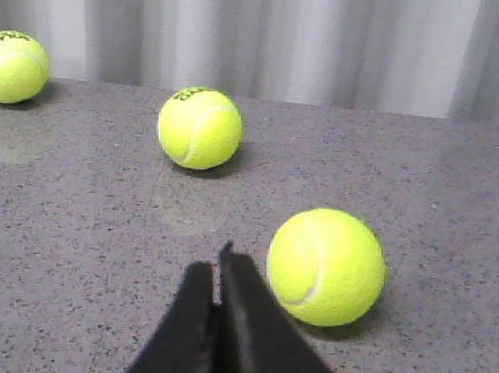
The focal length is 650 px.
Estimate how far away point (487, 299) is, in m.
0.41
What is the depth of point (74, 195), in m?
0.49
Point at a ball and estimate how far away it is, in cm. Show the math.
Pixel: (326, 269)
Edges: (266, 267), (384, 267)
Size in the image = 384 - 266 = 118 px
Physical size ≈ 6.7 cm
Depth = focal length · physical size / size in the image = 650 · 6.7 / 118 = 36.9 cm
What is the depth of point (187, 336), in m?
0.09
